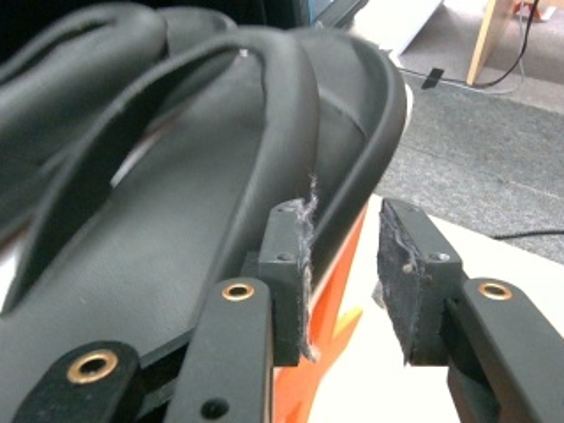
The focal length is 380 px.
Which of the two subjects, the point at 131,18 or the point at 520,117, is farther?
the point at 520,117

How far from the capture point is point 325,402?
290mm

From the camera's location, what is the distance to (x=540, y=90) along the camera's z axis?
137.3 cm

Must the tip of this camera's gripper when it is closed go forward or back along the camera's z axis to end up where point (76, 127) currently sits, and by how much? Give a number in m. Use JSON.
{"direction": "forward", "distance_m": 0.112}

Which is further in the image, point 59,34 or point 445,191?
point 445,191

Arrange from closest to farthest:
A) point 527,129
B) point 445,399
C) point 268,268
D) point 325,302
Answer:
point 268,268
point 325,302
point 445,399
point 527,129

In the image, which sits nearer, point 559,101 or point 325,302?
point 325,302

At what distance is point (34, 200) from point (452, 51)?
1751 mm

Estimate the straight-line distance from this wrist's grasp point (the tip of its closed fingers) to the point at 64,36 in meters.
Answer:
0.210

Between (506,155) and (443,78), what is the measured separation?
1.500ft

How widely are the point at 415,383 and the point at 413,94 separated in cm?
138.3

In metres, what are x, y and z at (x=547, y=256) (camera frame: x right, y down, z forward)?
(0.735, 0.125, 1.000)

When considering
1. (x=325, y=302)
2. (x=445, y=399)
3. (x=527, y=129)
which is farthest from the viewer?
(x=527, y=129)

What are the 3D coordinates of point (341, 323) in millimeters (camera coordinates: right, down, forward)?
(42, 78, 266)

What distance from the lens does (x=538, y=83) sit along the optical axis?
1394 mm

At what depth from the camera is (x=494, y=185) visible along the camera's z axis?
1158mm

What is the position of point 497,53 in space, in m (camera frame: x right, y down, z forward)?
(0.912, -0.667, 1.539)

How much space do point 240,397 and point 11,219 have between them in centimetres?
21.8

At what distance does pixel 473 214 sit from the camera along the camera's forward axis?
3.655 feet

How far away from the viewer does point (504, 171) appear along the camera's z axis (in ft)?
3.884

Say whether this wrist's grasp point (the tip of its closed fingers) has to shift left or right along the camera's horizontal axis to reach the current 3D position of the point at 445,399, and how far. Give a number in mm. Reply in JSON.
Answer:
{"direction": "right", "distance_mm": 104}

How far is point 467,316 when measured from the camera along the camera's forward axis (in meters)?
0.064

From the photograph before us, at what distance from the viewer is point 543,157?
1189 millimetres

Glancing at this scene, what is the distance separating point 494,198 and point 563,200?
0.200 meters

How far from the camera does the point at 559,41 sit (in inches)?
60.00

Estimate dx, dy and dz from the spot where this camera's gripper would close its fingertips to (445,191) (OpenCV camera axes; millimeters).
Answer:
(500, -71, 1065)

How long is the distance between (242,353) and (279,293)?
0.068 feet
